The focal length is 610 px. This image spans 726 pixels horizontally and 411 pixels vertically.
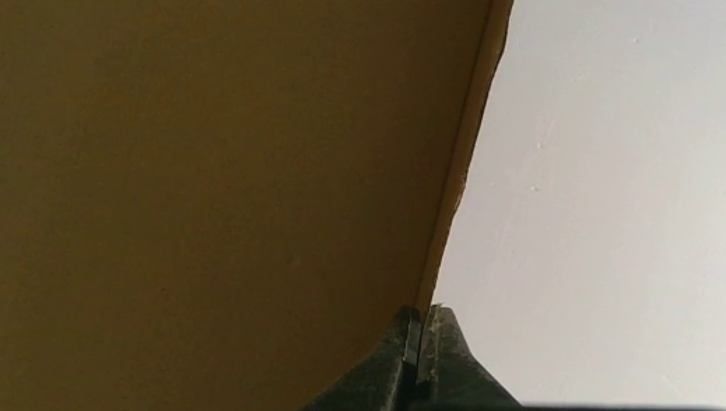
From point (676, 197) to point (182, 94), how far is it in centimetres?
50.2

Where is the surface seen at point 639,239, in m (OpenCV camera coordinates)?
(0.269, 0.033, 0.557)

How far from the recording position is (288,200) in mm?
193

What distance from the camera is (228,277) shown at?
0.645 feet

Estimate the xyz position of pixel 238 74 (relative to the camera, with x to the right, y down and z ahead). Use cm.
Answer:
(-3.7, -3.9, 19.5)

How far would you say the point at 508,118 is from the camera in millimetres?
553

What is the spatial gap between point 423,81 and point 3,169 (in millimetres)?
133

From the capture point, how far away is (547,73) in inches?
21.50

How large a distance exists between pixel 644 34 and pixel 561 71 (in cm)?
8.5

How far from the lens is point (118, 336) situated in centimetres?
20.4

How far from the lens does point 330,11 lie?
7.50 inches

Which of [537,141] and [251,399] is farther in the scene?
[537,141]

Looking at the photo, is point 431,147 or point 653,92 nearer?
point 431,147

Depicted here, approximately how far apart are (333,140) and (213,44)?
0.05 meters

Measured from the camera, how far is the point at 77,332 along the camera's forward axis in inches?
8.10

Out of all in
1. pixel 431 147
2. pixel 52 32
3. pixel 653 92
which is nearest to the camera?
pixel 431 147

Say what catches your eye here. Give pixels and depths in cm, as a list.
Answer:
- plain brown corrugated cardboard wall (139, 141): 20.0 cm

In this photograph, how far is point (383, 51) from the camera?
0.616 feet
